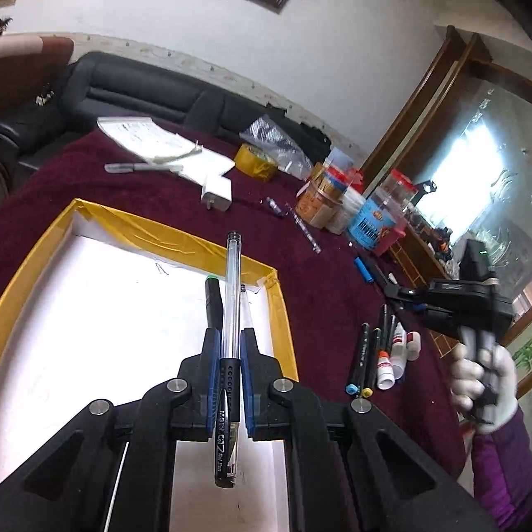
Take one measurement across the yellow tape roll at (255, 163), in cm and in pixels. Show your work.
Real span ≈ 10.5 cm
Opposite edges: (236, 152), (274, 174)
Span in the image = √((274 - 236)² + (174 - 152)²) = 44 px
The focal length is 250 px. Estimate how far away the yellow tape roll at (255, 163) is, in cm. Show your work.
Depth = focal length · real span / span in the image = 250 · 10.5 / 44 = 59.7 cm
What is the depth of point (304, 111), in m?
1.458
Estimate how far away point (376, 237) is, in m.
0.547
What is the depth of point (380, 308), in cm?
44.7
